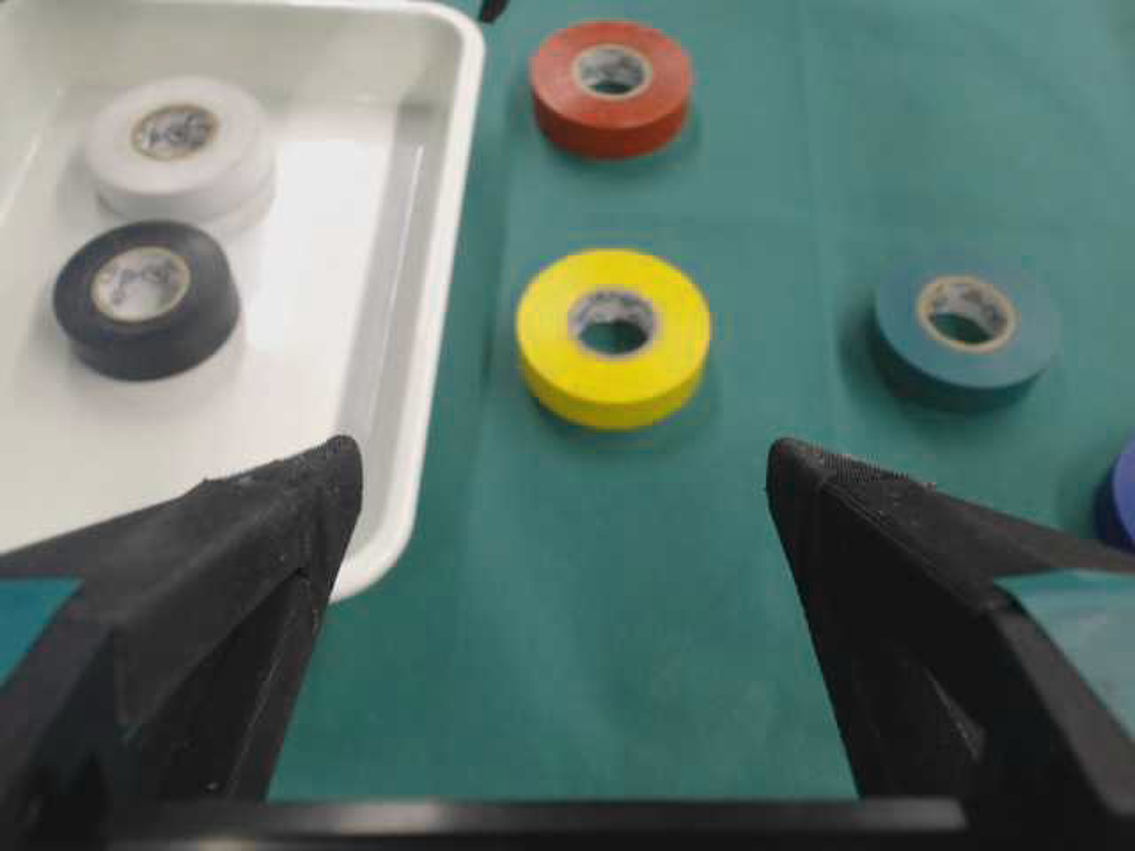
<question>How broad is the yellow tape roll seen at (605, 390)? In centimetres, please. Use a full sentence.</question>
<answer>The width of the yellow tape roll seen at (605, 390) is 7.3 cm.</answer>
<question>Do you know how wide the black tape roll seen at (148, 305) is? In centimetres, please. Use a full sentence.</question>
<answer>The black tape roll seen at (148, 305) measures 6.5 cm across.</answer>
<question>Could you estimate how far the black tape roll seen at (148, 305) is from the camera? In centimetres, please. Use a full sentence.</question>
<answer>Relative to the camera, the black tape roll seen at (148, 305) sits at a depth of 45.1 cm.</answer>
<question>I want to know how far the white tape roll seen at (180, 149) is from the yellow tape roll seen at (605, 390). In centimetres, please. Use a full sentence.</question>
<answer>The straight-line distance between the white tape roll seen at (180, 149) and the yellow tape roll seen at (605, 390) is 22.0 cm.</answer>
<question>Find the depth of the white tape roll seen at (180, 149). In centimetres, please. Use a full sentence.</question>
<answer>The camera sees the white tape roll seen at (180, 149) at a depth of 48.6 cm.</answer>
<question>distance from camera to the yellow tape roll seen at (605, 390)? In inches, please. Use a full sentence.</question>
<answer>In camera coordinates, the yellow tape roll seen at (605, 390) has a depth of 16.5 in.</answer>
